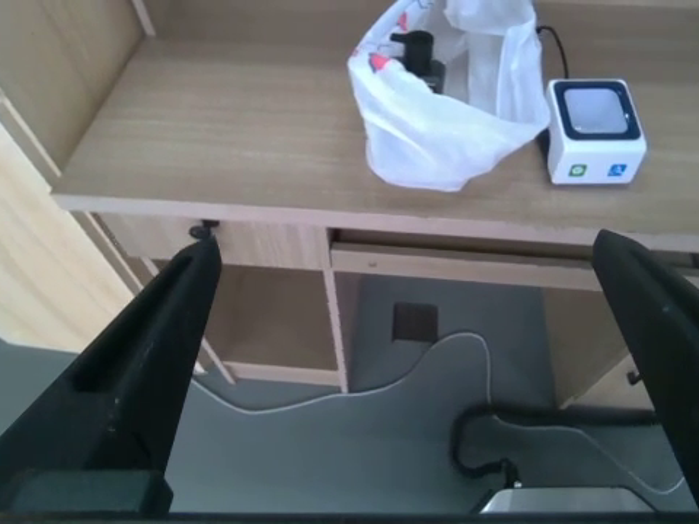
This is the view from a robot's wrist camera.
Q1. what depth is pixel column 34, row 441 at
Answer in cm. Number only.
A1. 7.3

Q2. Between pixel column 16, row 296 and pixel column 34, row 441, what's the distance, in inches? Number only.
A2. 41.5

